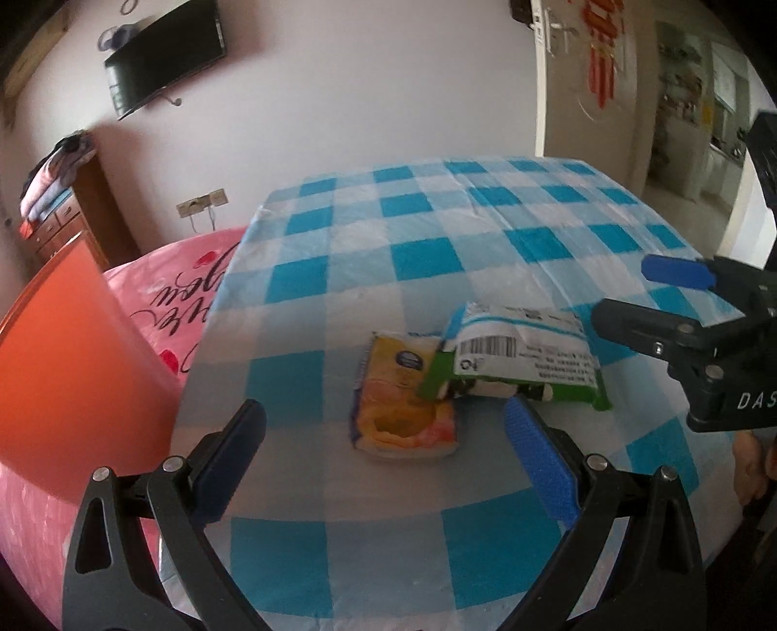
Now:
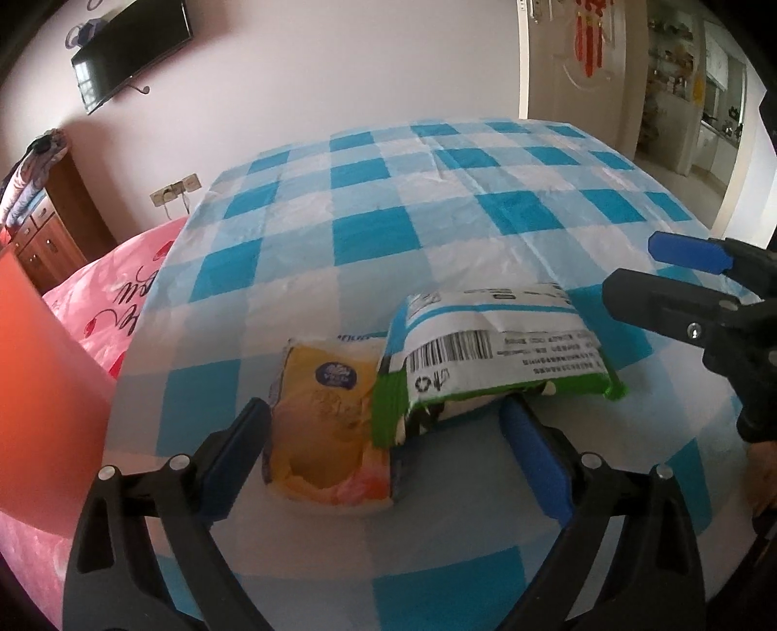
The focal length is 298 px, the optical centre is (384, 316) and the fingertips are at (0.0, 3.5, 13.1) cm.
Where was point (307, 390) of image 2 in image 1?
[389, 369]
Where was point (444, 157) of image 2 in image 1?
[476, 195]
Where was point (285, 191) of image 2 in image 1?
[340, 216]
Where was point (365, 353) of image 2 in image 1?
[428, 346]
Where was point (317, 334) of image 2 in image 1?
[393, 330]
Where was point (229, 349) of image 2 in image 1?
[311, 342]
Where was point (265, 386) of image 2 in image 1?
[351, 369]
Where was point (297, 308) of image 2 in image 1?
[370, 313]
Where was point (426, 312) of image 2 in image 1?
[477, 317]
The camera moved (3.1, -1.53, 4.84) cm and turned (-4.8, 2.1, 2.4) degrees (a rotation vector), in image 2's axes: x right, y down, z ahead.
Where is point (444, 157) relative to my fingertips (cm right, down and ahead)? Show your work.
Match in image 1: (476, 195)
Lens distortion: too large to triangulate
Depth ≈ 27.4 cm
Right of the camera ≈ 6.3 cm
Down from the camera ≈ -16.5 cm
Offset = (right, down, depth) - fingertips = (6.3, -16.5, 27.4) - (0.0, 3.5, 13.1) = (6.3, -20.0, 14.3) cm
Would closing now pinch that exact spot? no
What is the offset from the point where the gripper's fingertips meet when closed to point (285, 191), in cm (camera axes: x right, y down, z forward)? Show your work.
Match in image 1: (340, 216)
Lens distortion: too large to triangulate
Depth ≈ 26.7 cm
Right of the camera ≈ -9.8 cm
Down from the camera ≈ -12.5 cm
Offset = (right, down, depth) - fingertips = (-9.8, -12.5, 26.7) - (0.0, 3.5, 13.1) = (-9.8, -16.0, 13.6) cm
Would closing now pinch that exact spot? no
